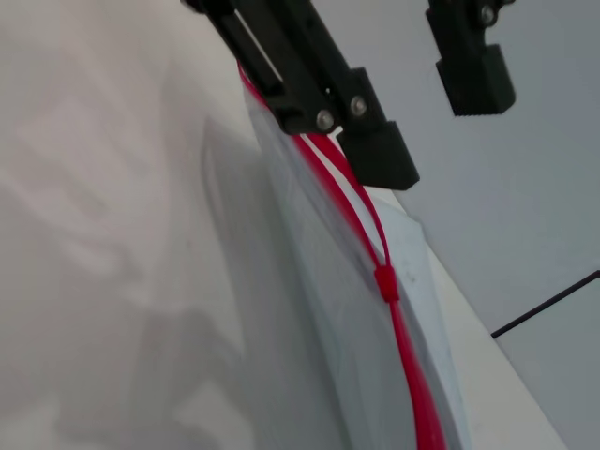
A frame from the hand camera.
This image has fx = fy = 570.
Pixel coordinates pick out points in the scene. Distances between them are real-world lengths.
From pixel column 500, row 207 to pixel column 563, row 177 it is 5 cm.
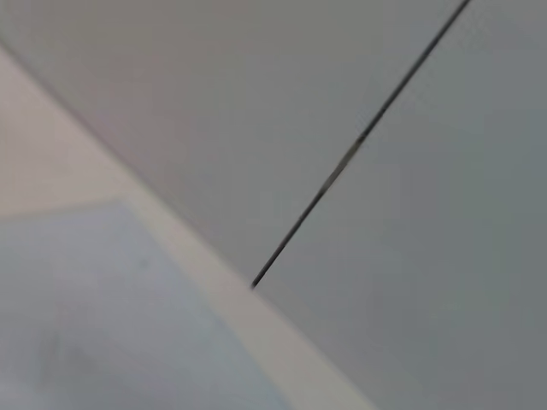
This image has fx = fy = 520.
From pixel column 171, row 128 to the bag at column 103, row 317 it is 18 cm.
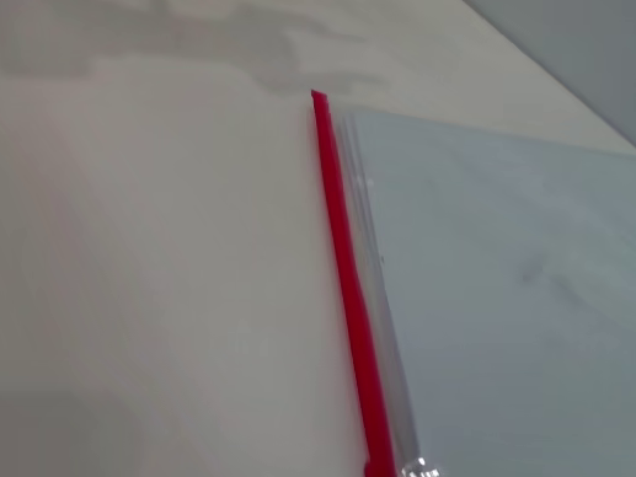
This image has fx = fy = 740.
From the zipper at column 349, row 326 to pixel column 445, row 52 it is 26 cm.
